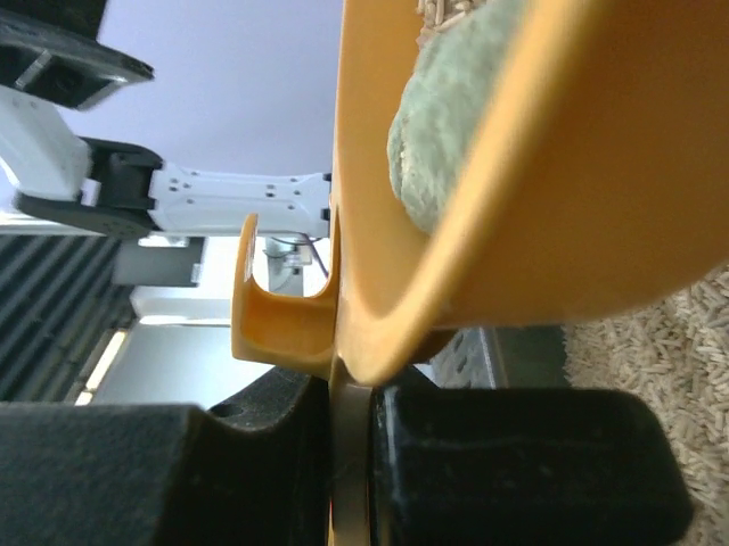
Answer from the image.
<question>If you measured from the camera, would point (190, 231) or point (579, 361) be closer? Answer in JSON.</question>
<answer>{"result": "point (579, 361)"}</answer>
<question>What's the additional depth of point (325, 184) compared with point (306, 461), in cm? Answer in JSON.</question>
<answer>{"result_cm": 43.5}</answer>
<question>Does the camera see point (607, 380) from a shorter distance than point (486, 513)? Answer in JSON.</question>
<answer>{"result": false}</answer>
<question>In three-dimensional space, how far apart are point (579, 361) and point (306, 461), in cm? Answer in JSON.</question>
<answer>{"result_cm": 14.9}</answer>
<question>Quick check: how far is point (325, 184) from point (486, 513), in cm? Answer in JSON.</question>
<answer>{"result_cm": 49.1}</answer>
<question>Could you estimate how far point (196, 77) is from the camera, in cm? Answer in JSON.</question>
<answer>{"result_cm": 72.0}</answer>
